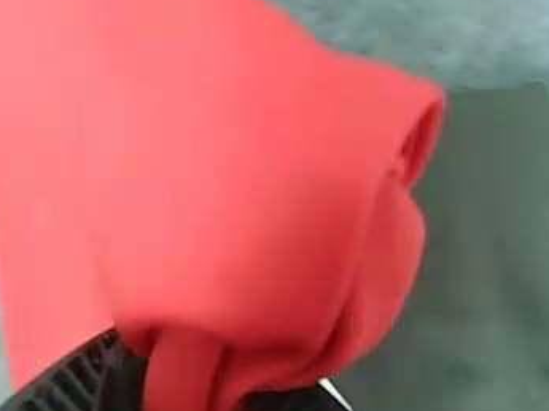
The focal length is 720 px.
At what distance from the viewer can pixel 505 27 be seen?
1.157ft

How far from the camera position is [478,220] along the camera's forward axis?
301 millimetres

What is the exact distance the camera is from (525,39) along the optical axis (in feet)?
1.16

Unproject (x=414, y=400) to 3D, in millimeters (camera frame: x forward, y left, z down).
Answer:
(278, -54, 75)

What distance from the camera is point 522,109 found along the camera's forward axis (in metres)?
0.32

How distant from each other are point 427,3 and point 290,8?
66 mm

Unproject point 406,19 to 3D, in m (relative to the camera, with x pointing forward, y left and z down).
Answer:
(0.345, -0.062, -0.087)

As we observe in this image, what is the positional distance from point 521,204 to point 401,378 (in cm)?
8.8

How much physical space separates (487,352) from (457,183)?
0.07 m

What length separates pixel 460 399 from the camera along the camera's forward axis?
0.928 ft

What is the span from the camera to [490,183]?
30.5cm

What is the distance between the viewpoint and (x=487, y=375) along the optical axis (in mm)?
288

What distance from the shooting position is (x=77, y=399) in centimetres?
11.0

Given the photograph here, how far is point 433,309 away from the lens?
0.29m

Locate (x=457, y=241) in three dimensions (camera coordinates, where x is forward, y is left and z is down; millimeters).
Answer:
(299, -75, 15)

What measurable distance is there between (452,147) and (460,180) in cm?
1.5

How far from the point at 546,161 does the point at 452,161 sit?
3.9cm
